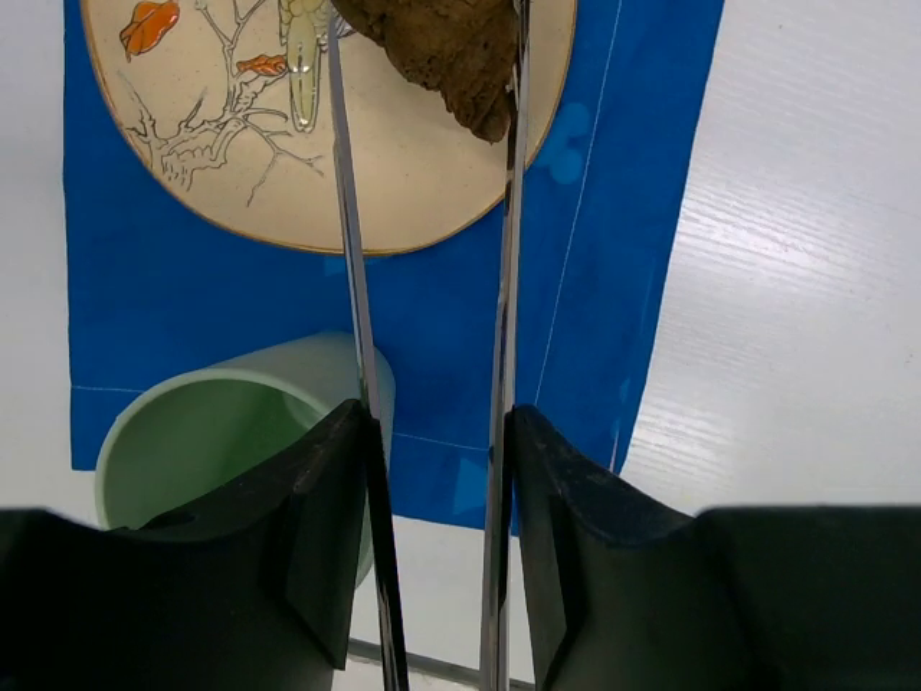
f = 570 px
Work out how far left or right the green cup is from the claw.
left 9.0 cm

Do we move right or left to line up with the beige plate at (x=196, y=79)?
left

If we only count the gripper's forward direction, how far is the beige plate from the fingertips?
16.8 cm

